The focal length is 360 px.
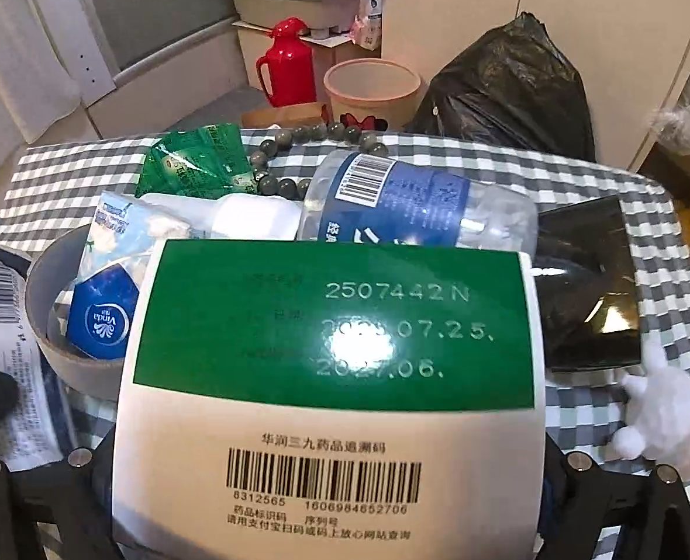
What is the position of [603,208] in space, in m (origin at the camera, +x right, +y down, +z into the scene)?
(0.109, -0.030, 0.122)

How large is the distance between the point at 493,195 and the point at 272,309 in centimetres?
9.6

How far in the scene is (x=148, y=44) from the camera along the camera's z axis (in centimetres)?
84.4

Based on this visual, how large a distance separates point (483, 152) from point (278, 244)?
186mm

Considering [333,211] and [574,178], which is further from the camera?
[574,178]

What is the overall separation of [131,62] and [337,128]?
1087 mm

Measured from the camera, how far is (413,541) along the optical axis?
0.173ft

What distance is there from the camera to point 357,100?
0.737 m

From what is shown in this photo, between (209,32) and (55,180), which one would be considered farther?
(209,32)

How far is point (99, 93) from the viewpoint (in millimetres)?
818

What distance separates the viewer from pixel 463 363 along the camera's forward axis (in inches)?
2.61

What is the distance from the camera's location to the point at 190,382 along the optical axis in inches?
2.57

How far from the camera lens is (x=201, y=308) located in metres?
0.071

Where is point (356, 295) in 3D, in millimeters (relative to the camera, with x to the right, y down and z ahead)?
(2, 3, 72)

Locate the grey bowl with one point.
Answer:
[38,298]

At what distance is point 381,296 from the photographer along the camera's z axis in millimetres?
72

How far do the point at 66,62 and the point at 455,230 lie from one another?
1158 mm

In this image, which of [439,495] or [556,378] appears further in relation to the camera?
[556,378]
